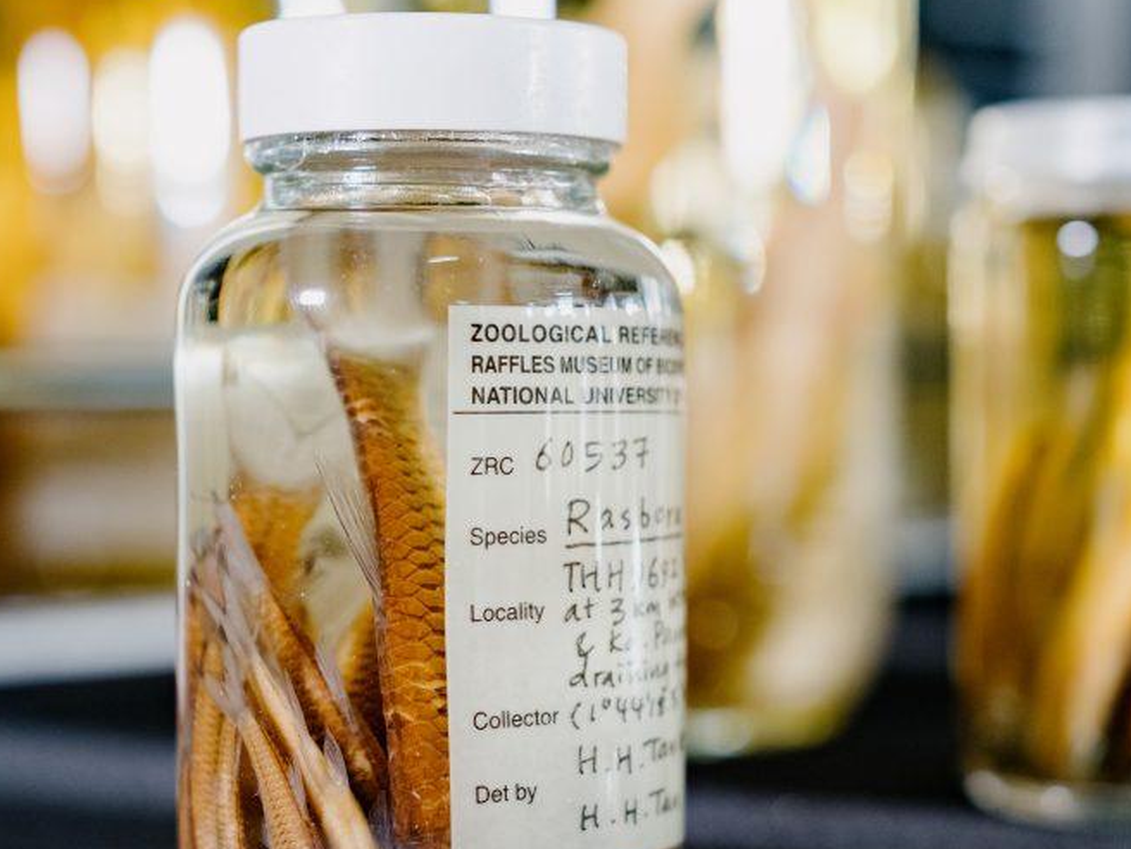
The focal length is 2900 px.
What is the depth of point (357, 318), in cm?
39.9
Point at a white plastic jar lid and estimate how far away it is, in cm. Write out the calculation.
Pixel: (430, 76)
Opposite edges: (238, 73), (623, 80)
Size in pixels = sqrt((623 - 238)^2 + (80 - 73)^2) = 385 px
Physical size: about 5.4 cm
Distance = focal length * physical size / size in pixels = 2900 * 5.4 / 385 = 40.7 cm
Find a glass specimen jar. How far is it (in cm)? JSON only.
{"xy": [431, 523], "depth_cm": 39.7}
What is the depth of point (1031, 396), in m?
0.536
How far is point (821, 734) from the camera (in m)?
0.636
